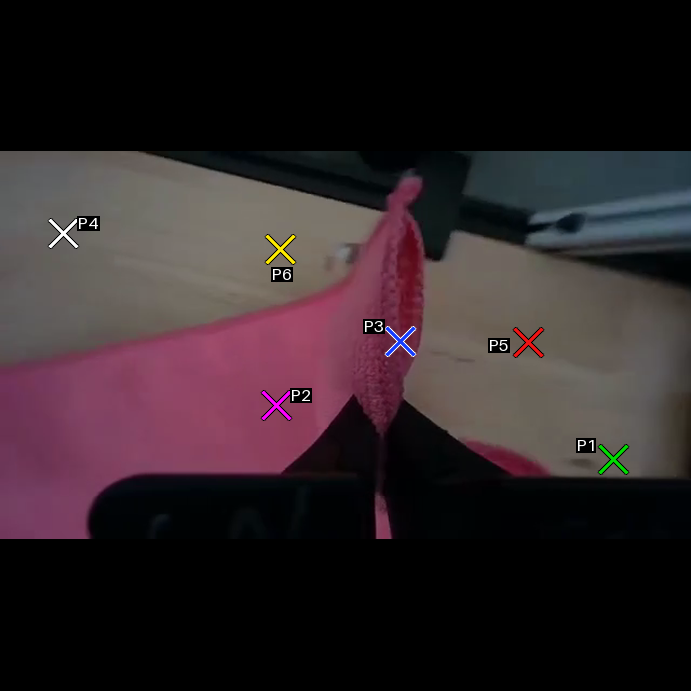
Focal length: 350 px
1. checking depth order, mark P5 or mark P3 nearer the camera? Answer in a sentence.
From the camera's viewpoint, the closer of mark P5 and mark P3 is mark P3.
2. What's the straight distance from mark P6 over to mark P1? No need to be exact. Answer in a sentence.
Mark P6 and mark P1 are 207 mm apart.
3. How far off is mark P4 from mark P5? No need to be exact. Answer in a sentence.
A string stretched from mark P5 to mark P4 would measure 251 mm.
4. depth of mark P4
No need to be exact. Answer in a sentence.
Looking through the camera, mark P4 is about 181 mm away.
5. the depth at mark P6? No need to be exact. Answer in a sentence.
The scene depth at mark P6 is 184 mm.
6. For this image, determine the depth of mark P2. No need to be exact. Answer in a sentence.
Relative to the camera, mark P2 sits at a depth of 177 mm.
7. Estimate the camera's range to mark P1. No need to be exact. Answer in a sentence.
In camera coordinates, mark P1 has a depth of 181 mm.
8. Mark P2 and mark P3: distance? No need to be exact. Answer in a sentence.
The Euclidean distance from mark P2 to mark P3 measures 101 mm.
